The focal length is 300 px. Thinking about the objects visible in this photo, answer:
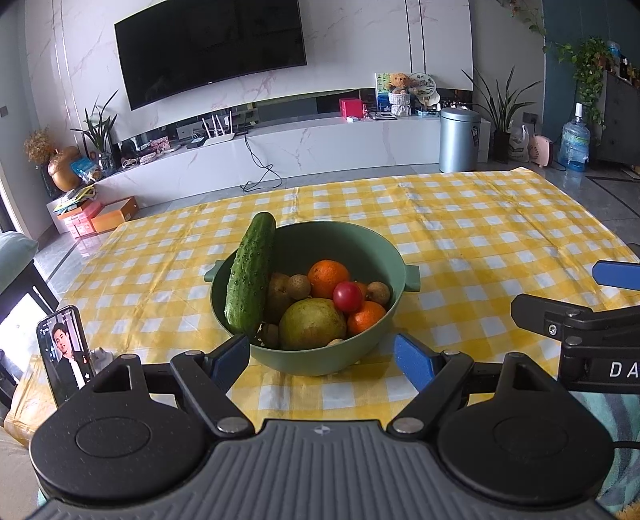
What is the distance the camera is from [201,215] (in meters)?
0.610

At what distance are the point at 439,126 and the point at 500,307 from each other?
5.562ft

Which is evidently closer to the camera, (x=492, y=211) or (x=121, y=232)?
(x=492, y=211)

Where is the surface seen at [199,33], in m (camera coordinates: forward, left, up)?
(1.276, 0.736, 1.417)

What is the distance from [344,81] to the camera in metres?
1.658

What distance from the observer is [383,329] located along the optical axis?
0.247 m

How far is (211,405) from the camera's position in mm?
68

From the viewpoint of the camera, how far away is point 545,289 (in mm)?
330

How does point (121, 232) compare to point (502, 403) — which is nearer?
point (502, 403)

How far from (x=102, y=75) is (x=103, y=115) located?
0.310 meters

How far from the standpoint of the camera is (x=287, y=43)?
139.6 centimetres

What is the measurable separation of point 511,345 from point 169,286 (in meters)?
0.480

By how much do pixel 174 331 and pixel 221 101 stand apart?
71.66 inches

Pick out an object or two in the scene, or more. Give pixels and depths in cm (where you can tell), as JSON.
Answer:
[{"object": "phone", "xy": [64, 353]}, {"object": "long cucumber", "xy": [250, 277], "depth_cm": 27.9}, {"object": "green bowl", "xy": [371, 248], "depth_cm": 34.2}, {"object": "pear", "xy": [312, 324], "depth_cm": 27.0}, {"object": "little red tomato", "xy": [348, 296], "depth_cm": 28.1}]

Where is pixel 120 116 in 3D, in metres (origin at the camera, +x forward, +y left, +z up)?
(1.585, 1.447, 1.085)

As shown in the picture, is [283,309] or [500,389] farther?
[283,309]

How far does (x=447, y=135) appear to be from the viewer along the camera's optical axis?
4.935 feet

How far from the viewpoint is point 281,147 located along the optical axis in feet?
5.474
